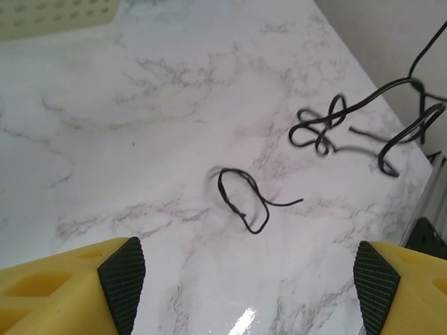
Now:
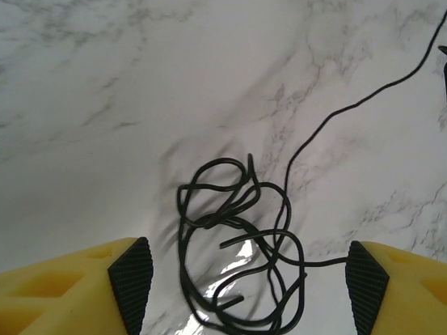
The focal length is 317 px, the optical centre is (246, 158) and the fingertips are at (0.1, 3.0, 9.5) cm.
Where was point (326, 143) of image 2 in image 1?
[296, 157]
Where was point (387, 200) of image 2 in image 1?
[334, 198]
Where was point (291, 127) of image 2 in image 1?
[276, 144]
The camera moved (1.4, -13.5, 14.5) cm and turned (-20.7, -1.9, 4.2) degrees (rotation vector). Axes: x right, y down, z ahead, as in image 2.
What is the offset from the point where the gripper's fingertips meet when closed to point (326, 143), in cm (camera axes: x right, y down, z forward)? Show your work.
In image 1: (296, 157)
Lens distortion: small
With the camera's turn undone = (296, 157) rotated by (20.7, 1.9, -4.2) degrees = (306, 32)
Parallax in y = 32 - 143 = -111 px
Pixels from centre = 32 - 158 = -126 px
Depth = (focal length * move down - pixels from centre * move ahead) / parallax = (317 * (-13.5) - (-126) * 14.5) / (-111) = (-4279.5 - (-1827)) / (-111) = -2452.5 / (-111) = 22.1 cm
Right of the camera = (x - centre x) * depth / focal length = (326 - 246) * 22.1 / 317 = 5.6 cm
Down from the camera = (y - centre y) * depth / focal length = (143 - 158) * 22.1 / 317 = -1.0 cm
Offset = (right, down, depth) - fingertips = (5.6, -1.0, 22.1) - (0.1, 3.0, 9.5) = (5.5, -4.0, 12.6) cm
Between the fingers? no
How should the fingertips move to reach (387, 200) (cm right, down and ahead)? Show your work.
In image 1: (334, 198)
Lens distortion: small
With the camera's turn undone = (334, 198) rotated by (20.7, 1.9, -4.2) degrees = (346, 74)
Parallax in y = 74 - 200 = -126 px
Pixels from centre = 74 - 158 = -84 px
Depth = (focal length * move down - pixels from centre * move ahead) / parallax = (317 * (-13.5) - (-84) * 14.5) / (-126) = (-4279.5 - (-1218)) / (-126) = -3061.5 / (-126) = 24.3 cm
Right of the camera = (x - centre x) * depth / focal length = (387 - 246) * 24.3 / 317 = 10.8 cm
Down from the camera = (y - centre y) * depth / focal length = (200 - 158) * 24.3 / 317 = 3.2 cm
Offset = (right, down, depth) - fingertips = (10.8, 3.2, 24.3) - (0.1, 3.0, 9.5) = (10.7, 0.2, 14.8) cm
Between the fingers? no
